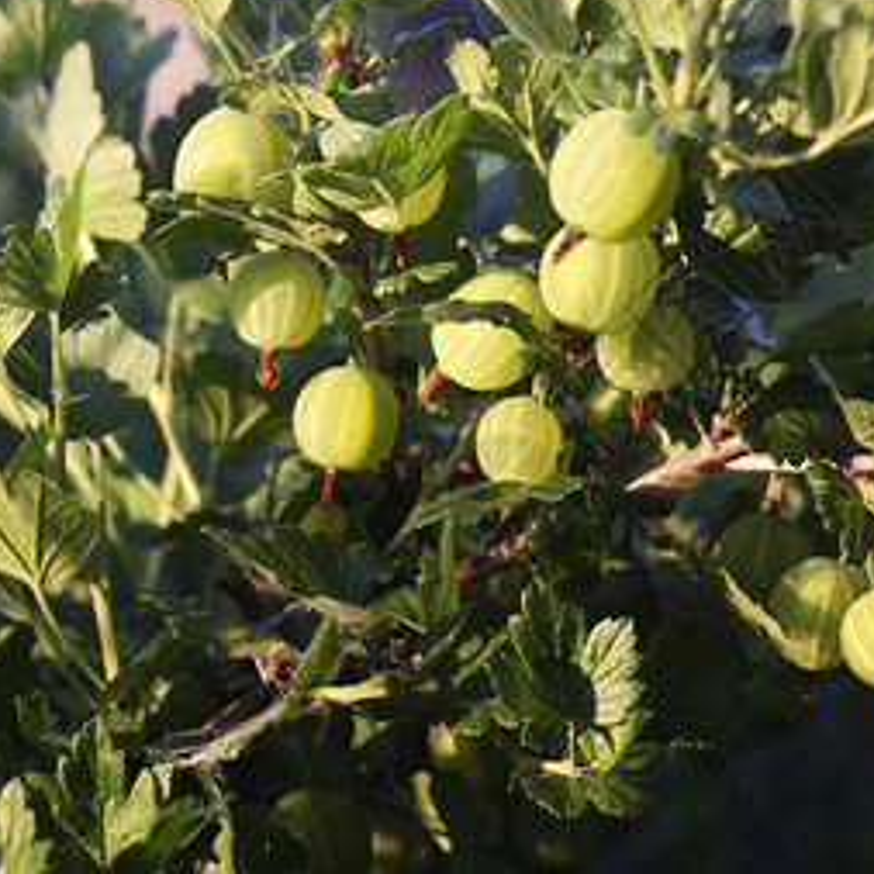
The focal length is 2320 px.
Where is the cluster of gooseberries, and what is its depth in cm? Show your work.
Location: (468, 350)
Endpoints: (233, 281), (682, 309)
Apparent size = sqrt((682 - 233)**2 + (309 - 281)**2) = 450 px
True size ~ 7.0 cm
Distance = focal length * true size / apparent size = 2320 * 7.0 / 450 = 36.1 cm
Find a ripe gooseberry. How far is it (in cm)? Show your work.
Location: (278, 305)
Endpoints: (267, 385), (281, 250)
Apparent size = sqrt((281 - 267)**2 + (385 - 250)**2) = 136 px
True size ~ 2.2 cm
Distance = focal length * true size / apparent size = 2320 * 2.2 / 136 = 37.5 cm
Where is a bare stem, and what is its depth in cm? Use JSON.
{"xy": [851, 464], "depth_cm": 37.7}
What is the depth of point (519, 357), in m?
0.359
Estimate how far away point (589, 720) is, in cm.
36.7
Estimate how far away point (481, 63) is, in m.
0.364
